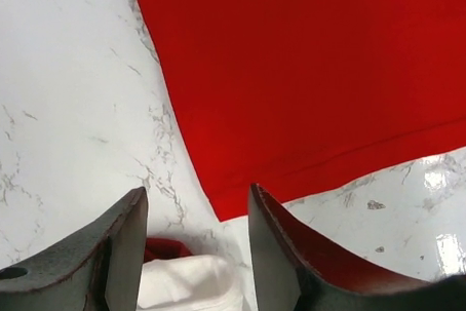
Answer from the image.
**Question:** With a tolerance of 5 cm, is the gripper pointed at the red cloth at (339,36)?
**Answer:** no

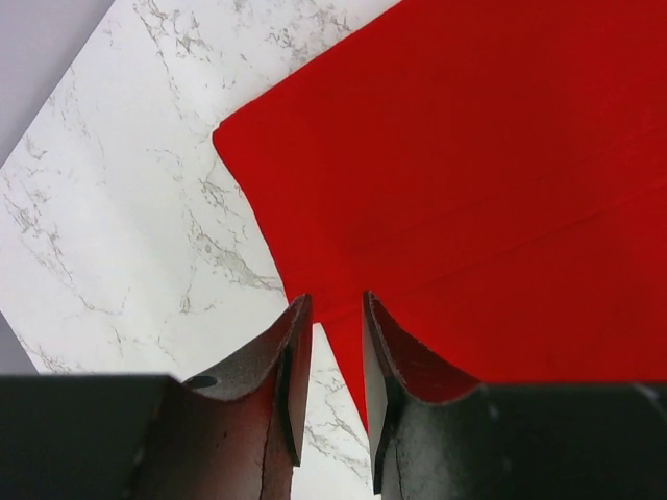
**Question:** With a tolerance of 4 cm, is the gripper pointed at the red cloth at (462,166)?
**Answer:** no

